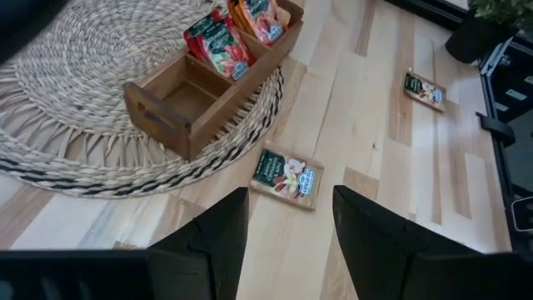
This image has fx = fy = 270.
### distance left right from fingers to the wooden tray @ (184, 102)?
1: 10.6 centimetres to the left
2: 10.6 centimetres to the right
1

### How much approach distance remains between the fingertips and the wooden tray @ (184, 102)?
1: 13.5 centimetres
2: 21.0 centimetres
2

